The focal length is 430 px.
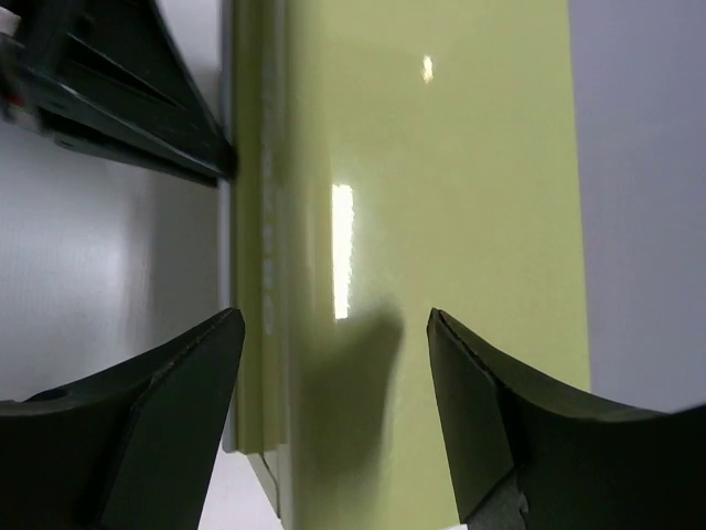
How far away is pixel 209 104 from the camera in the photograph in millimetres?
335

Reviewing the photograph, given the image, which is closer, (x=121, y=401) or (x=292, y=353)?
(x=121, y=401)

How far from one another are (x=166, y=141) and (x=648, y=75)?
1.383 ft

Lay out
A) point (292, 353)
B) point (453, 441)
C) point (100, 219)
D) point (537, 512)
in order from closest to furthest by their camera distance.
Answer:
point (537, 512) → point (453, 441) → point (292, 353) → point (100, 219)

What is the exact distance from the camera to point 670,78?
373 mm

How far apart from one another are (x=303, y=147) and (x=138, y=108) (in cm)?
8.3

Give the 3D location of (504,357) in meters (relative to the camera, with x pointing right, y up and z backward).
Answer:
(0.035, -0.020, -0.101)

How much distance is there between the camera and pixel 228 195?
0.210 m

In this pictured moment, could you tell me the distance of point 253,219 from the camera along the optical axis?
0.650 feet

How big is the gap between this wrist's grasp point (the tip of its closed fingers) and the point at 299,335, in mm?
14

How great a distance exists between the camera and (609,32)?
0.422 metres

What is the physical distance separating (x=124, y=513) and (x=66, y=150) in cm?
28.4

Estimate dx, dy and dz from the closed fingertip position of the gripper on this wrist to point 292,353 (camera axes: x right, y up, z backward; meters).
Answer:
(-0.015, -0.013, -0.004)

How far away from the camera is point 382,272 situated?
165 millimetres

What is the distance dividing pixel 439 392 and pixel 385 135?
9.9 centimetres

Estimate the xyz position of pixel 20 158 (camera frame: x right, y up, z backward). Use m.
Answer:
(-0.211, 0.072, -0.270)

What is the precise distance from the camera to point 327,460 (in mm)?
152

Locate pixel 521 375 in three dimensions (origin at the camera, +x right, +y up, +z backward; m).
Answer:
(0.035, -0.021, -0.089)

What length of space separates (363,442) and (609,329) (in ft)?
1.114

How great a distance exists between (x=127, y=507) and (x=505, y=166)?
18.5 centimetres

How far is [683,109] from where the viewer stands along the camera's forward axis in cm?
36.3

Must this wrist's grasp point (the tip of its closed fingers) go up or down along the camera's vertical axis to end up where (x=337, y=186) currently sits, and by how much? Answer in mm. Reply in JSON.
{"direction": "up", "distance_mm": 48}

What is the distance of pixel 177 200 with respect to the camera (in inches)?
12.60

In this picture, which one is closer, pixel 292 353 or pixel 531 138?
pixel 292 353

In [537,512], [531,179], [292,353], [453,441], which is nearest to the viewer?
[537,512]

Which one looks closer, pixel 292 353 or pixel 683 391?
pixel 292 353

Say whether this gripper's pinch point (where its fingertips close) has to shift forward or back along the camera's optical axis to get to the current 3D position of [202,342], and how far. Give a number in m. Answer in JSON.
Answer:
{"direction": "back", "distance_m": 0.039}
